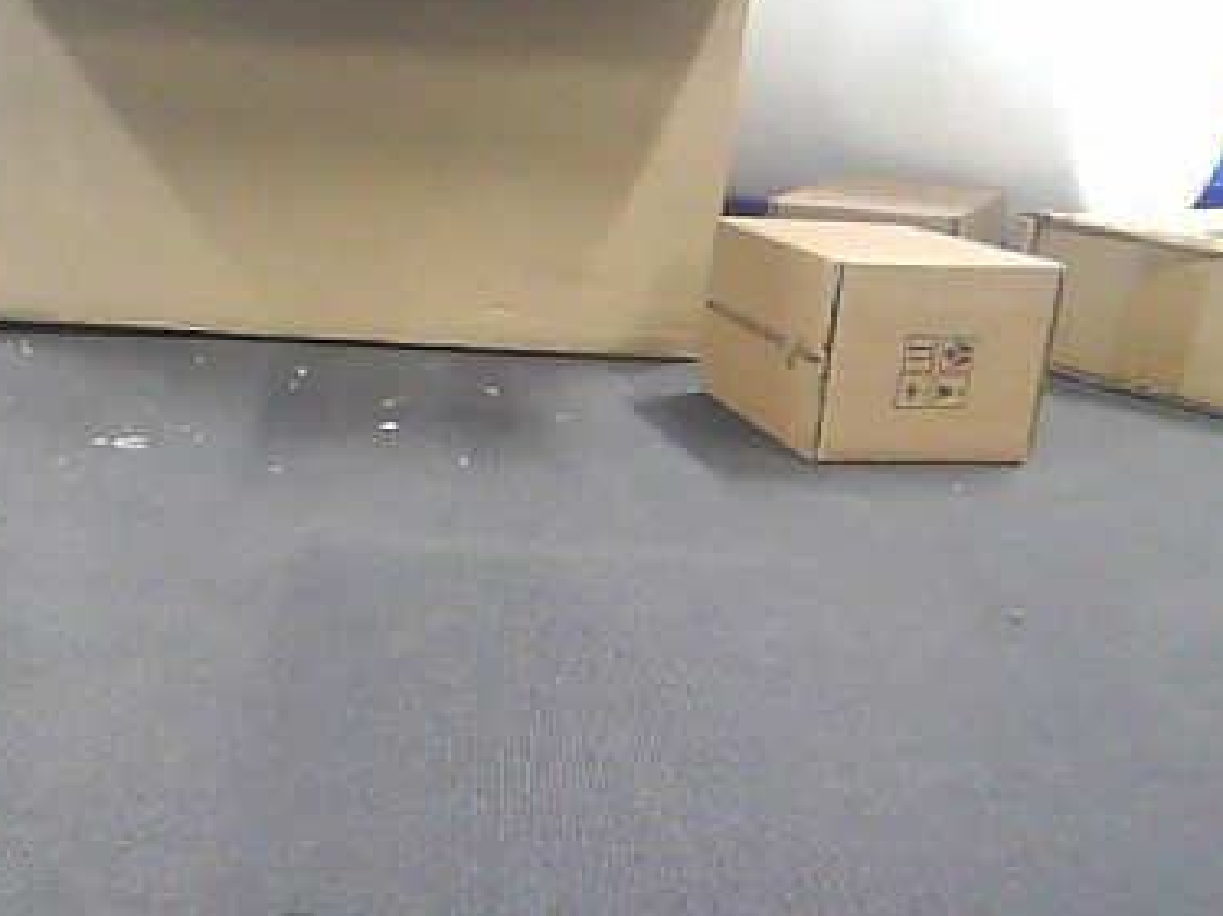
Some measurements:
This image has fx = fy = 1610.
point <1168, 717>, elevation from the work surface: 0.0 cm
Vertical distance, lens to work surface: 19.7 cm
